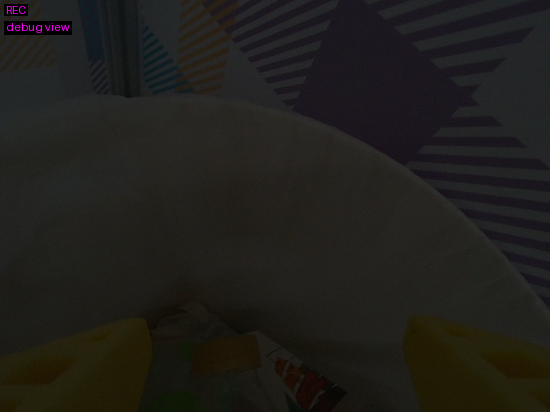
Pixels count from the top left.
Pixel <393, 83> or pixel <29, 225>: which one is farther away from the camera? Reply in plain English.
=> Of the two, pixel <393, 83> and pixel <29, 225>, the farther is pixel <393, 83>.
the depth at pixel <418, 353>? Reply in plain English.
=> By my estimate, pixel <418, 353> is 8.5 cm from the camera.
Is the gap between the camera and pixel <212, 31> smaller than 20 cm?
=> No
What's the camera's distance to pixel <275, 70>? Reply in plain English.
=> Pixel <275, 70> lies at roughly 23.9 cm from the camera.
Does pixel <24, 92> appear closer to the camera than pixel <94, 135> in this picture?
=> No
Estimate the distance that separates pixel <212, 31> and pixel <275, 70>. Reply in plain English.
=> The segment joining pixel <212, 31> and pixel <275, 70> has a length of 8.8 cm.
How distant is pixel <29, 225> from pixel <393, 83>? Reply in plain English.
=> Straight-line distance, pixel <393, 83> to pixel <29, 225>: 17.9 cm.
